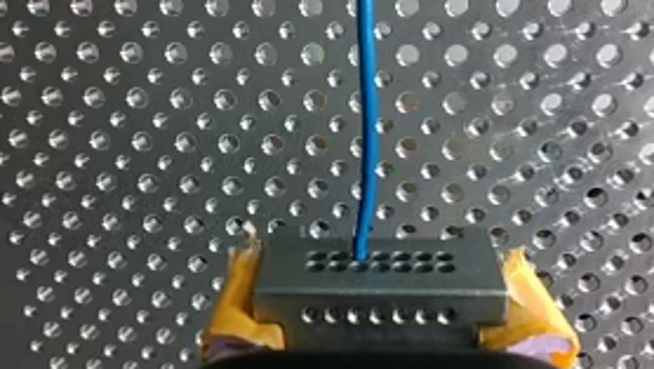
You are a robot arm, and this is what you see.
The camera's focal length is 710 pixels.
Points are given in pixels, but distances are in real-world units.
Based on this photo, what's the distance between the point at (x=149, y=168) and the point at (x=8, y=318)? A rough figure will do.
12 centimetres
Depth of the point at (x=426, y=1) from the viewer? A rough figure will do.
28 centimetres
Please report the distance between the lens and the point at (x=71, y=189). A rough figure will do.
34 centimetres
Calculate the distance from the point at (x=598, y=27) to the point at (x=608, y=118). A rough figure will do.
4 centimetres
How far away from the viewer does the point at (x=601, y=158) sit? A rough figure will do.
29 centimetres
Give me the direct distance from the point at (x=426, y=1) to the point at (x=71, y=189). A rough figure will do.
19 centimetres
